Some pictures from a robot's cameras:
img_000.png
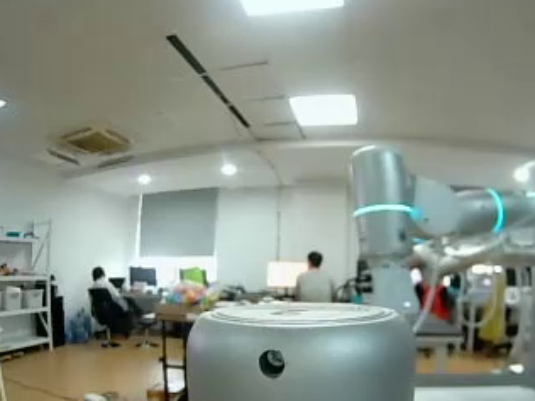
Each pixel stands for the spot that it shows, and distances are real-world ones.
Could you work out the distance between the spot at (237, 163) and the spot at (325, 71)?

approximately 2.25 metres

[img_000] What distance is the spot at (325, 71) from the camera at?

approximately 2.84 metres

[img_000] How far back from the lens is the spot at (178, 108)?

approximately 3.48 metres

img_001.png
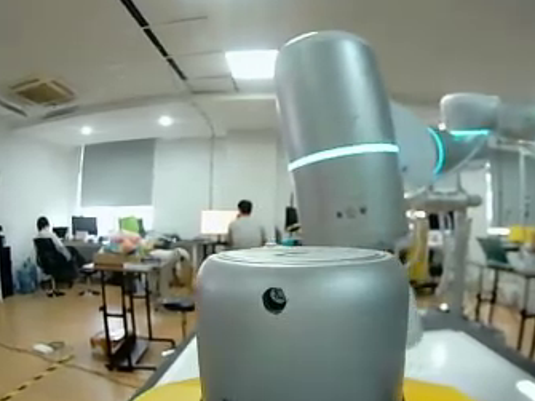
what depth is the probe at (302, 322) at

approximately 0.06 metres

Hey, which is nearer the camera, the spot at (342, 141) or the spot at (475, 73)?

the spot at (342, 141)

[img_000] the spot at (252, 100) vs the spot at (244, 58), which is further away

the spot at (252, 100)

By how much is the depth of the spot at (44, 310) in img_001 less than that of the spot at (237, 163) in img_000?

1.58 metres

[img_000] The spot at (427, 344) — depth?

approximately 1.40 metres

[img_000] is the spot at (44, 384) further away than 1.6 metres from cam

yep

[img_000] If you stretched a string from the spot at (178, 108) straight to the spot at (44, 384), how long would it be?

approximately 2.90 metres

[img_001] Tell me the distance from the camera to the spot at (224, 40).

approximately 2.86 metres

